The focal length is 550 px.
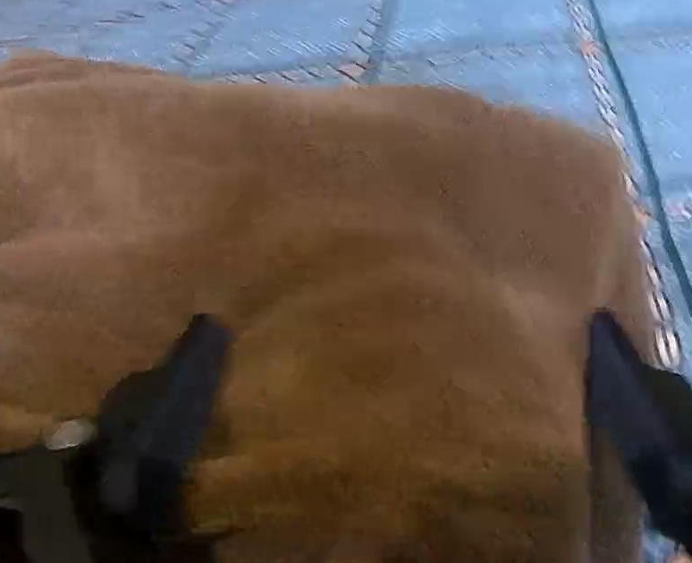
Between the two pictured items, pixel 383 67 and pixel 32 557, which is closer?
pixel 32 557

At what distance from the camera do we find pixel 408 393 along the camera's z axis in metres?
0.09

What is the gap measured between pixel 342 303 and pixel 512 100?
0.19m

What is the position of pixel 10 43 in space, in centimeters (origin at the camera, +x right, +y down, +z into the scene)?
(-35.6, -22.2, 45.5)

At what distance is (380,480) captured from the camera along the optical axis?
81 mm

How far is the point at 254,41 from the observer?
336 millimetres

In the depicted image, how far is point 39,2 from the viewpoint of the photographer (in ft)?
1.68

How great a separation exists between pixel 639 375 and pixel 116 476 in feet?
0.27

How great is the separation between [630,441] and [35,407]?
0.11 meters

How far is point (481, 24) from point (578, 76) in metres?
0.08

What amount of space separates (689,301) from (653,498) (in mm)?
100

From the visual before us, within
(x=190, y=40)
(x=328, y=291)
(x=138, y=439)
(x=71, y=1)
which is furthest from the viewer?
(x=71, y=1)

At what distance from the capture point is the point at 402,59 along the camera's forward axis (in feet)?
0.93

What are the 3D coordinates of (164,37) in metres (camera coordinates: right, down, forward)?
(-0.141, -0.176, 0.371)

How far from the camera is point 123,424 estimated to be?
0.08 m

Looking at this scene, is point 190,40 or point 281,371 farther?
point 190,40

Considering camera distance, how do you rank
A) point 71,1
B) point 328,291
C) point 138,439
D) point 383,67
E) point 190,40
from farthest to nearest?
point 71,1
point 190,40
point 383,67
point 328,291
point 138,439

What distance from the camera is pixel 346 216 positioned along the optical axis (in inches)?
4.19

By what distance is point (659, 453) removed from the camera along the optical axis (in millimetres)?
71

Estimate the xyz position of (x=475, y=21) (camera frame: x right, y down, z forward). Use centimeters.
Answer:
(7.5, -15.1, 29.2)

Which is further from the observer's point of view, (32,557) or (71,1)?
(71,1)

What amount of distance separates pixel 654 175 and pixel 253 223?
0.16 m

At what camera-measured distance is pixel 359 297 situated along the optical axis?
3.81 inches
